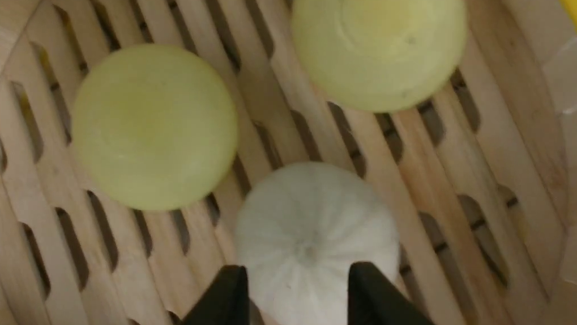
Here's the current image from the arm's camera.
Let me know the depth of point column 41, row 171. (Unit: inches) Number only.
7.4
What's the 3D distance point column 197, row 87 to point column 418, row 174? (Unit: inches) Number only.
3.2
Less than 3 inches from the camera: is that where point column 498, row 290 is?
Nope.
Quick one: depth of point column 418, row 174? (Unit: inches) Number only.
7.0
Tell me how far it is between point column 338, row 268 and point column 498, row 290. (Unit: inches) Number only.
2.3
